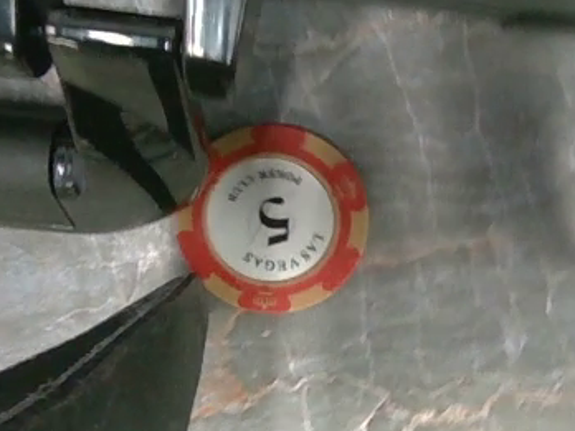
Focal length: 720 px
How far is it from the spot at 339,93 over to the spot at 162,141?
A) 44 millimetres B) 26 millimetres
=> A) 44 millimetres
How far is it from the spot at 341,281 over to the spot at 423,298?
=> 18 millimetres
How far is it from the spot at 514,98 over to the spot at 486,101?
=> 6 millimetres
